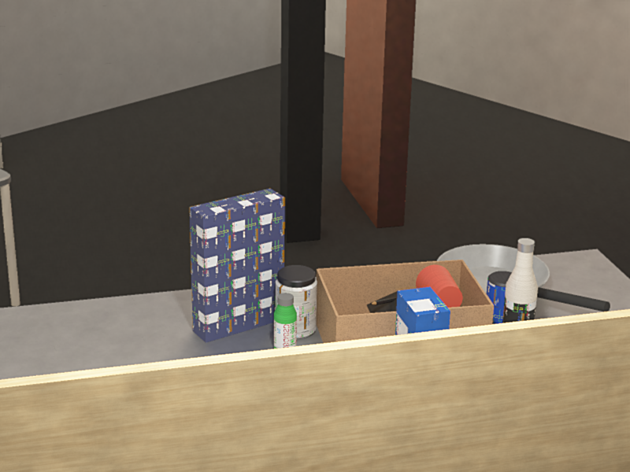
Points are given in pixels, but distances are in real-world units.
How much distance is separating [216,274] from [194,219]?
11.6 cm

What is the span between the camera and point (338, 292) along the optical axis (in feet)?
8.001

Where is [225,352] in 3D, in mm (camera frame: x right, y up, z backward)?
(-171, -224, -2346)

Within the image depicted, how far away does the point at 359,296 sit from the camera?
8.045 ft

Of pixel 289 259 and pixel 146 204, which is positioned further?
pixel 146 204

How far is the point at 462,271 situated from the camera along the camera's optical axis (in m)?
2.456

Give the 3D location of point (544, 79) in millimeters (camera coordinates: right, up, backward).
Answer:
(1097, 751, -5845)

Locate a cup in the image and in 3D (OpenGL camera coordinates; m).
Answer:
(440, 285), at (0.239, -0.094, -2.330)

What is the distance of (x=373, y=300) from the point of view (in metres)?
2.462

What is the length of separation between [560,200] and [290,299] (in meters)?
2.862

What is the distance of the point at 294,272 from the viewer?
2381 millimetres

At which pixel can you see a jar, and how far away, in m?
[302, 293], 2.355 m

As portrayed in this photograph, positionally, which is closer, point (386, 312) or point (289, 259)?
point (386, 312)

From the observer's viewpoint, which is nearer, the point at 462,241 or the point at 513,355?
the point at 513,355

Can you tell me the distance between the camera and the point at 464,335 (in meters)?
1.741

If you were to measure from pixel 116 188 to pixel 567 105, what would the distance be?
2.202 meters

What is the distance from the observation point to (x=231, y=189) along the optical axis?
499.8 cm

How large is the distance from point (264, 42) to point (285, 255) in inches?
91.93

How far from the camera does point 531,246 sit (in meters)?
2.273
